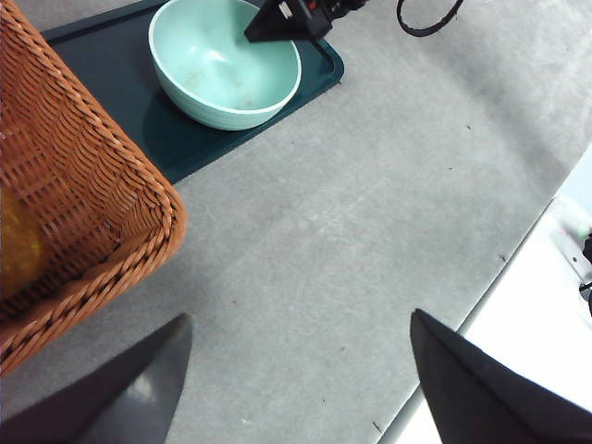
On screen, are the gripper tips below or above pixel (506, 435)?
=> above
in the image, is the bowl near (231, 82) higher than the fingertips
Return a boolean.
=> true
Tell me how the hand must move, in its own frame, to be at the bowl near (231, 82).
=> 2.7 inches left; 2.2 inches up; 12.1 inches forward
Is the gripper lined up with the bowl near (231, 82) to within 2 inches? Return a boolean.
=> false
